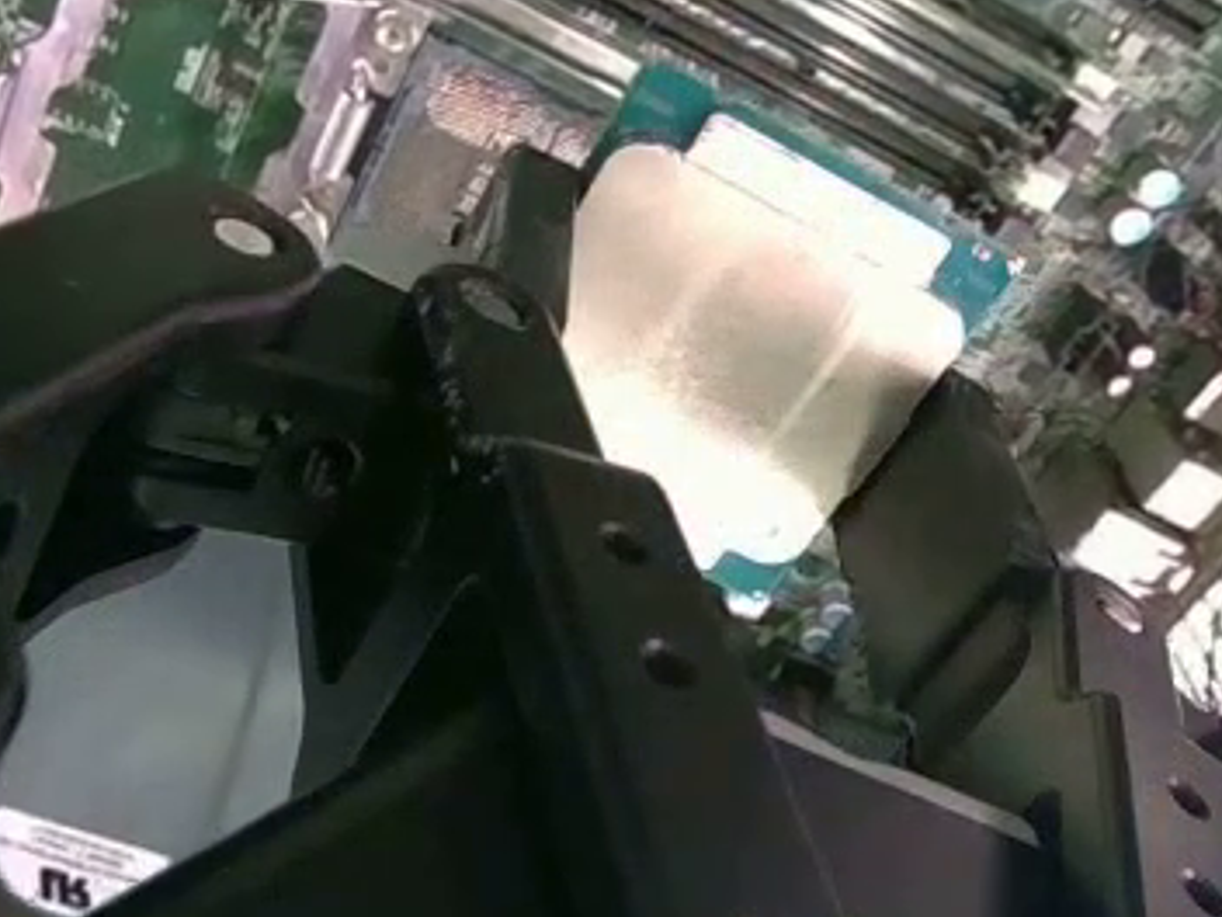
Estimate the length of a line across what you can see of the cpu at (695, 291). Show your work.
Physical size ≈ 4.3 cm
Endpoints: (580, 202), (889, 443)
Size in pixels = √((889 - 580)² + (443 - 202)²) = 392 px
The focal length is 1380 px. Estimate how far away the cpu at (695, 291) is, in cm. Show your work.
Distance from the camera = focal length × physical size / size in pixels = 1380 × 4.3 / 392 = 15.1 cm
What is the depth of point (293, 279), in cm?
10.3
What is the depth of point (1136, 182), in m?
0.277
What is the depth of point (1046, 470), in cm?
32.0
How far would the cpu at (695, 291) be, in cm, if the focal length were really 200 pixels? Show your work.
Distance from the camera = focal length × physical size / size in pixels = 200 × 4.3 / 392 = 2.2 cm
